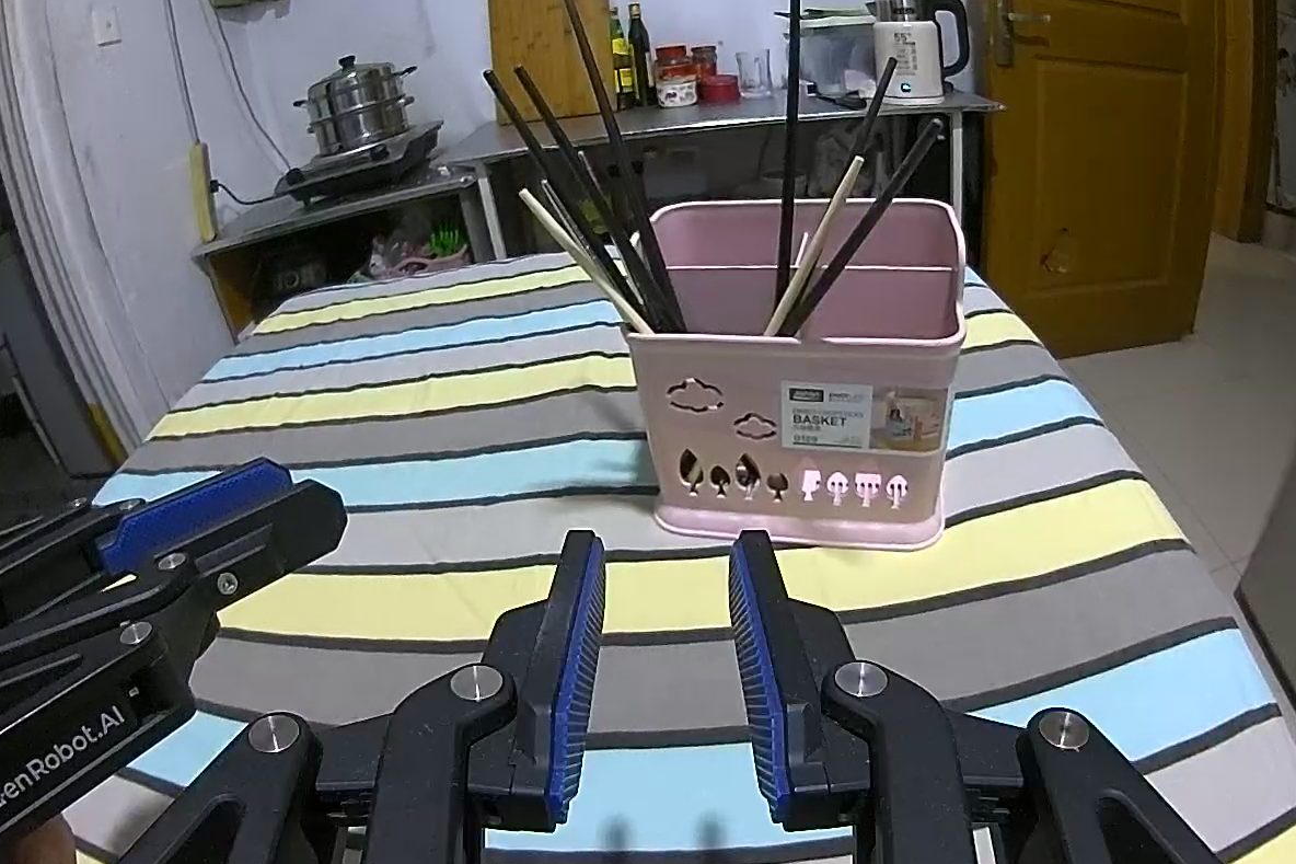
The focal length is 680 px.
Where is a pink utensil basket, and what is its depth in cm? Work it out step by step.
Position in the image: (814, 436)
Edge pixels: (634, 369), (955, 375)
Size in the image = sqrt((955 - 634)^2 + (375 - 369)^2) = 321 px
True size ≈ 13.7 cm
Depth = focal length * true size / size in the image = 680 * 13.7 / 321 = 29.0 cm
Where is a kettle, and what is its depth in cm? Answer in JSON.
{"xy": [905, 31], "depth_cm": 114.9}
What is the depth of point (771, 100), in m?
1.463
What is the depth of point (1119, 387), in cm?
149.7
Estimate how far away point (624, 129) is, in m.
1.313
